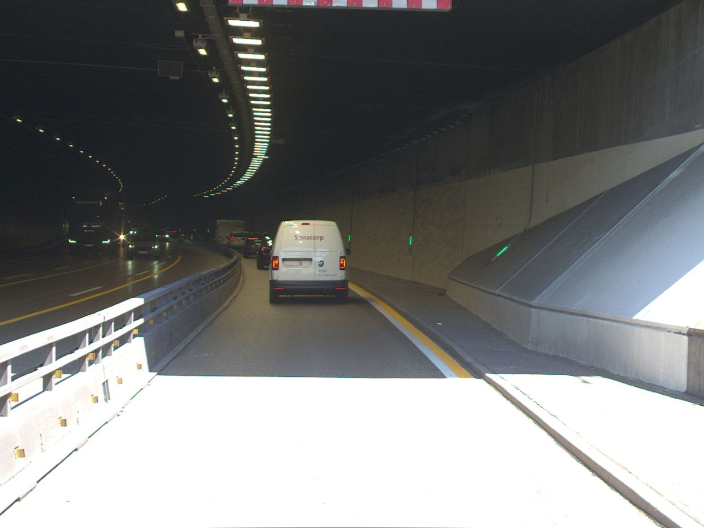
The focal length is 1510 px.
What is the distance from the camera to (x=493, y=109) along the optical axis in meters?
37.9

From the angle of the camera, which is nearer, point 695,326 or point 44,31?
point 695,326

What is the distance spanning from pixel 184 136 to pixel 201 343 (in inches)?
1554

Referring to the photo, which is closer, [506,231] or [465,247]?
[506,231]

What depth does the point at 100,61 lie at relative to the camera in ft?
108

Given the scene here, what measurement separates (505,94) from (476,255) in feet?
19.0

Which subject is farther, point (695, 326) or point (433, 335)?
point (433, 335)

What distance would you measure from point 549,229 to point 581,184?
1.79 m

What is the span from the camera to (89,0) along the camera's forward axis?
79.7ft

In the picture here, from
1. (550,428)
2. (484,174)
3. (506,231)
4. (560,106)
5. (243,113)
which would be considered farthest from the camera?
(243,113)

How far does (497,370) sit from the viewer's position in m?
16.7

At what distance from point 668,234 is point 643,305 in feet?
6.17

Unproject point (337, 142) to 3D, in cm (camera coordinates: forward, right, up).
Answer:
(5726, -56, 457)

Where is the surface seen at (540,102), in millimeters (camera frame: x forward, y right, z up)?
(32095, 4001, 3404)

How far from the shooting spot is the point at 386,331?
78.2 feet

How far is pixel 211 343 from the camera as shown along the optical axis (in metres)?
20.6

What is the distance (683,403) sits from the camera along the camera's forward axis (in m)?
13.8

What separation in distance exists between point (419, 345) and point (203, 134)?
1511 inches

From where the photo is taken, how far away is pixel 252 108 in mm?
40906

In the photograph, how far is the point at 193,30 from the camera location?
1057 inches

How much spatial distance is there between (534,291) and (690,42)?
418 centimetres

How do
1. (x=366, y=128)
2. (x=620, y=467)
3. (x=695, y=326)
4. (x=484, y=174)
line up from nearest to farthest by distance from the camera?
(x=620, y=467), (x=695, y=326), (x=484, y=174), (x=366, y=128)

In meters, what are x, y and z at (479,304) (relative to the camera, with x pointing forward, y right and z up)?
(31.35, 2.66, -0.83)
